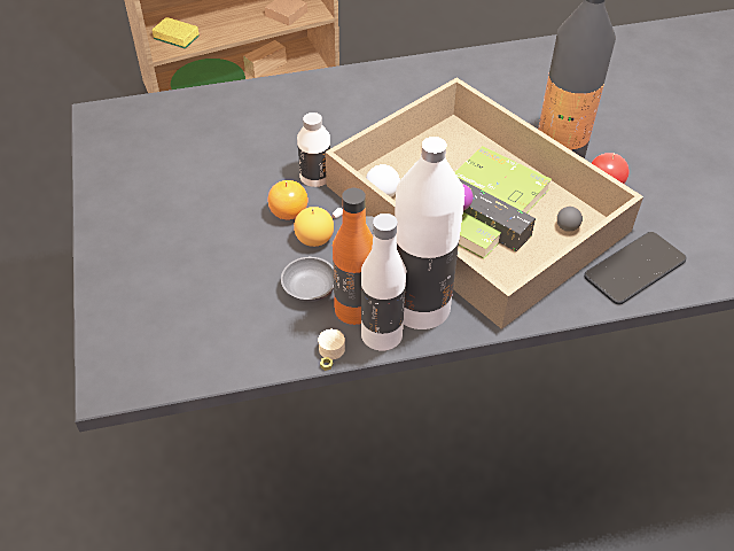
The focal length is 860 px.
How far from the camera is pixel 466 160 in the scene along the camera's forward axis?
1.487 metres

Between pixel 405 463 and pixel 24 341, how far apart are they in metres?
0.948

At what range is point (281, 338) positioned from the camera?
124.0 centimetres

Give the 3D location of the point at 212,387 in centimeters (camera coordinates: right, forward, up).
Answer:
(-21.4, 118.3, -15.5)

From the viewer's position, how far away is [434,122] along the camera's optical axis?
60.63 inches

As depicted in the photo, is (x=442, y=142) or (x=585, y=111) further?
(x=585, y=111)

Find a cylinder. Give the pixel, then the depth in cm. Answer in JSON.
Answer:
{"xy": [332, 343], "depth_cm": 120.6}

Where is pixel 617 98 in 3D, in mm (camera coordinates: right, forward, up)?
(462, 1605, 327)

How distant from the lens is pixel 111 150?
1506 mm

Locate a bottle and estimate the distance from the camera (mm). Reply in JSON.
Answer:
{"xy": [429, 234], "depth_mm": 1101}

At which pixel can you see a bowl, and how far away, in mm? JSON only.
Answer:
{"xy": [307, 279], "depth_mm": 1307}

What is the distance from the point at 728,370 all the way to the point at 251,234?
120.6 centimetres

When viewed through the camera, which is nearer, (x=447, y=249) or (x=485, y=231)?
(x=447, y=249)

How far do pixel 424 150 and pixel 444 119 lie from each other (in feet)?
1.769

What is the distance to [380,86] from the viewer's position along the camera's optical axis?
1.627m

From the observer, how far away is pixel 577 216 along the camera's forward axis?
4.429 ft

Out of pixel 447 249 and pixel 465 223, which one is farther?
pixel 465 223

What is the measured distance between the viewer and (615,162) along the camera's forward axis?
1403 millimetres

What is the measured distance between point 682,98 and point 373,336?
810mm

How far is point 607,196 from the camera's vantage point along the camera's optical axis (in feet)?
4.505
